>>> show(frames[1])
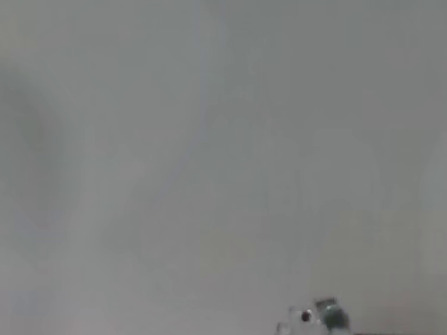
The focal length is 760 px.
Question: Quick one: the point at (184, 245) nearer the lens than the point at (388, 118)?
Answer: yes

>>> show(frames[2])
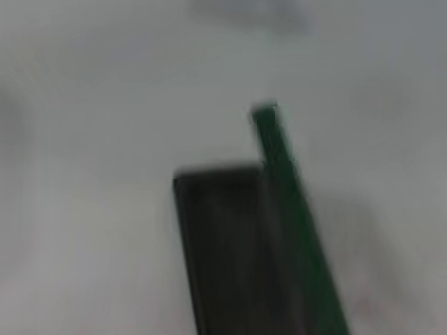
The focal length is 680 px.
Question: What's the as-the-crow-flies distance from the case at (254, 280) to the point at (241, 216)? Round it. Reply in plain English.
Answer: Roughly 5 centimetres in a straight line.

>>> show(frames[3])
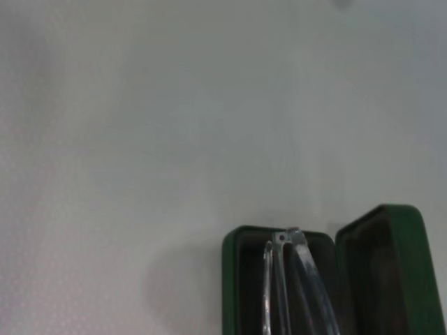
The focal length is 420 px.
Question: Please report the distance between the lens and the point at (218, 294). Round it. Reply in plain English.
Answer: Close to 22 centimetres.

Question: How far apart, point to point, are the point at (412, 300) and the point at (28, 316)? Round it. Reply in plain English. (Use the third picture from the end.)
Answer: About 15 centimetres.

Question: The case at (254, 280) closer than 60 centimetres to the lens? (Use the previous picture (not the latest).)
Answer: yes

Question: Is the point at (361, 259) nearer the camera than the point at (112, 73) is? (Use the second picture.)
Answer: yes

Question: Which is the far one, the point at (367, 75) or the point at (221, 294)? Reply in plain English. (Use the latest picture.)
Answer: My answer is the point at (367, 75).

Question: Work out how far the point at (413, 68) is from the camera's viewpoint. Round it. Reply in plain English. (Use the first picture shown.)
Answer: Looks like 35 centimetres.

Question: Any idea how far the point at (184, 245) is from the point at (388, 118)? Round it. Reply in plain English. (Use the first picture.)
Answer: 11 centimetres

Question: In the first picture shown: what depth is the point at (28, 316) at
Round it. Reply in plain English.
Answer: The point at (28, 316) sits about 26 centimetres away.

